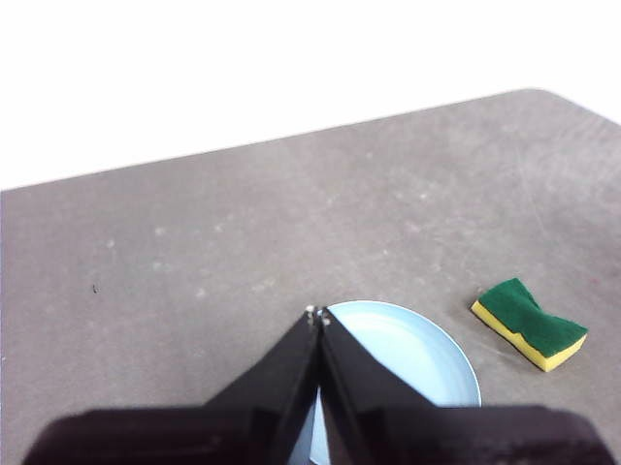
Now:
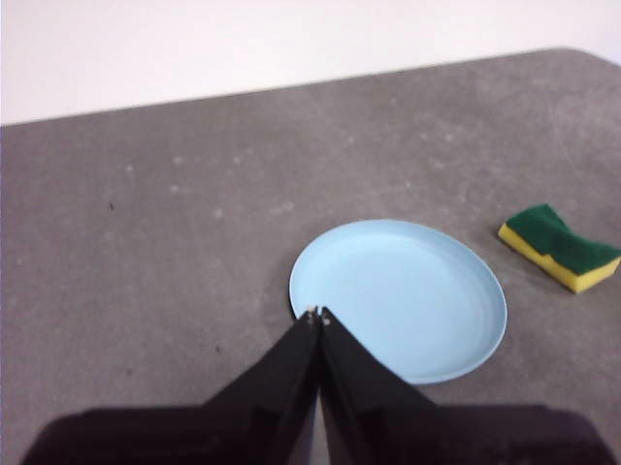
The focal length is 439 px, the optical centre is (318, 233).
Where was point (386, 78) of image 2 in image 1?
[362, 128]
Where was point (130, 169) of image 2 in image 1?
[112, 244]
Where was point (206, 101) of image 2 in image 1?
[185, 159]
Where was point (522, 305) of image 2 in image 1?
[495, 387]
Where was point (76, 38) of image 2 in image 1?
[52, 109]
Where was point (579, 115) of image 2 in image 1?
[547, 167]
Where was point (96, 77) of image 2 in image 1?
[74, 144]
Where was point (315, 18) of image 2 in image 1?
[292, 77]
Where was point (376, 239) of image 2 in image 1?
[356, 320]
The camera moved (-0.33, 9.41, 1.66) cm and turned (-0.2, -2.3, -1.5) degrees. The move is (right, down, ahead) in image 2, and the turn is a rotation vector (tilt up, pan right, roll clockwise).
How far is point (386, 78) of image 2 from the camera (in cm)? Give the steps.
Same point in image 1: (362, 128)
Lens distortion: small
Corrected for the turn = (362, 128) rotated by (0.2, 2.3, 1.5) degrees = (383, 127)
Parallax in y = 127 - 78 = 49 px
Pixels from centre = 127 - 233 = -106 px
Depth = (focal length × move down - pixels from centre × move ahead) / parallax = (439 × 9.41 - (-106) × 1.66) / 49 = (4130.99 - (-175.96)) / 49 = 4306.95 / 49 = 87.9 cm
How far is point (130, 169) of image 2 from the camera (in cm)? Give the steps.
Same point in image 1: (112, 244)
Lens distortion: small
Corrected for the turn = (112, 244) rotated by (0.2, 2.3, 1.5) degrees = (133, 237)
Parallax in y = 237 - 169 = 68 px
Pixels from centre = 237 - 233 = 4 px
Depth = (focal length × move down - pixels from centre × move ahead) / parallax = (439 × 9.41 - 4 × 1.66) / 68 = (4130.99 - 6.64) / 68 = 4124.35 / 68 = 60.7 cm
